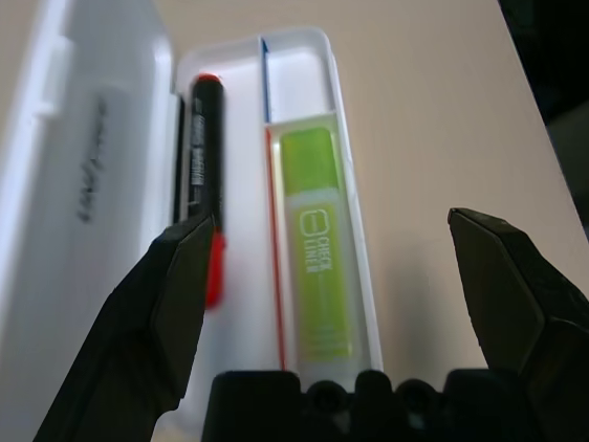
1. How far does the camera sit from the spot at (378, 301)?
0.174 m
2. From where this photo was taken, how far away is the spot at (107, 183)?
0.158 m
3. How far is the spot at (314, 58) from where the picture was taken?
0.231 m
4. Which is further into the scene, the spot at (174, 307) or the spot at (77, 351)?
the spot at (77, 351)
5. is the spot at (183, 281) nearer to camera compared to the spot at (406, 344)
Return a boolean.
true
